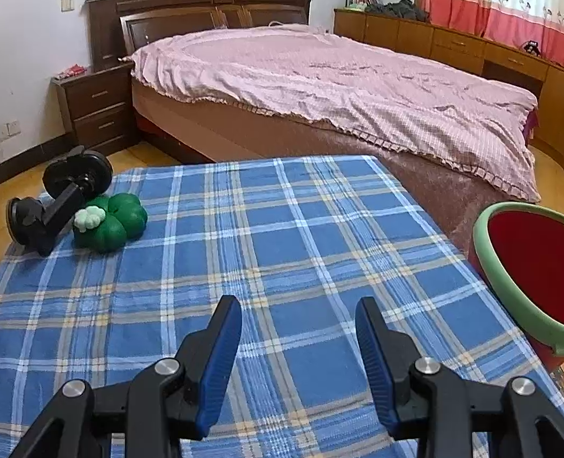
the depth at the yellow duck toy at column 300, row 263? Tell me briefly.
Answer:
There isn't a yellow duck toy in this view.
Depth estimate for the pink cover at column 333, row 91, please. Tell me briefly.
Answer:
40 inches or so.
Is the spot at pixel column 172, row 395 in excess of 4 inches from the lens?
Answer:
No.
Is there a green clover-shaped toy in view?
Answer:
Yes.
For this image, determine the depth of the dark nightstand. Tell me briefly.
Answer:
It's about 61 inches away.
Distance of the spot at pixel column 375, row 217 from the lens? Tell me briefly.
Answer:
16 inches, roughly.
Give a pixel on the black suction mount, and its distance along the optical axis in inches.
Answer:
column 58, row 201, 13 inches
